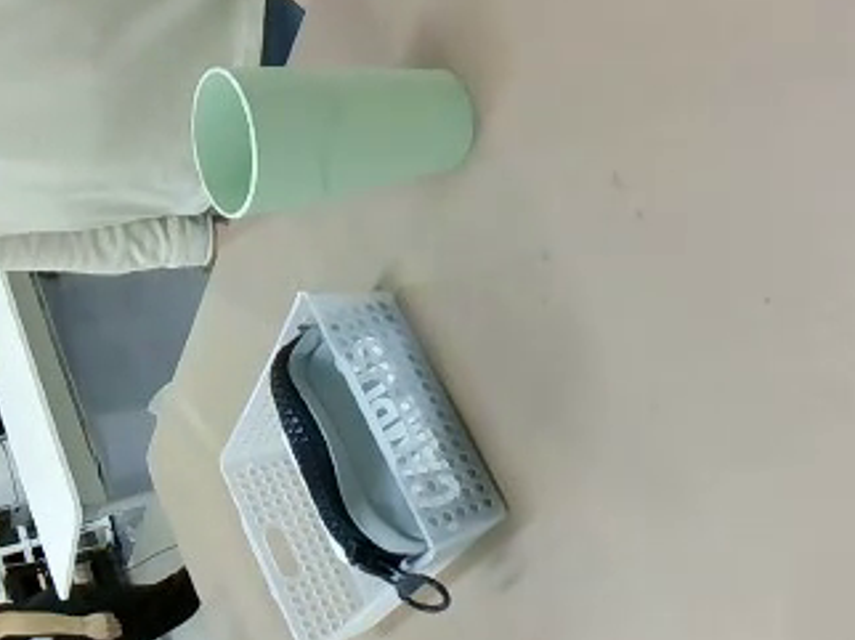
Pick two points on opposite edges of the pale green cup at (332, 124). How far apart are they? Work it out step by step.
True size ~ 6.9 cm
Opposite edges: (330, 71), (337, 198)
Size in pixels = sqrt((337 - 330)**2 + (198 - 71)**2) = 127 px
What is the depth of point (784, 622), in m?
0.430
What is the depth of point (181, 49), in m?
0.759
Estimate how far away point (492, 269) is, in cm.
56.9
